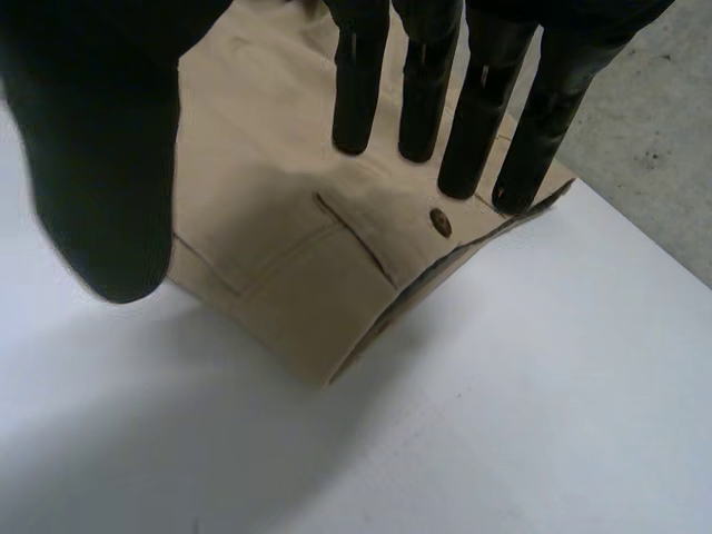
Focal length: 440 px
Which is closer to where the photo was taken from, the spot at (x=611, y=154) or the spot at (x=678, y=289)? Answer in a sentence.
The spot at (x=678, y=289) is closest.
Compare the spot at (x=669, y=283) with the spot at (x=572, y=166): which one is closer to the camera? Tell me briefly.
The spot at (x=669, y=283).
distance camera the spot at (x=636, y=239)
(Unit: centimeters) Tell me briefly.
Maybe 54 cm.
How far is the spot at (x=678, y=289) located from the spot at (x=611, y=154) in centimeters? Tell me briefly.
Straight line: 21 cm.
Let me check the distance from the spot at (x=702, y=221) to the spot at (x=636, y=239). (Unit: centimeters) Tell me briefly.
About 9 cm, straight-line.
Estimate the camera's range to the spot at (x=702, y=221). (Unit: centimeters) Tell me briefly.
Approximately 54 cm.
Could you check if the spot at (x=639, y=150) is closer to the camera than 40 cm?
no
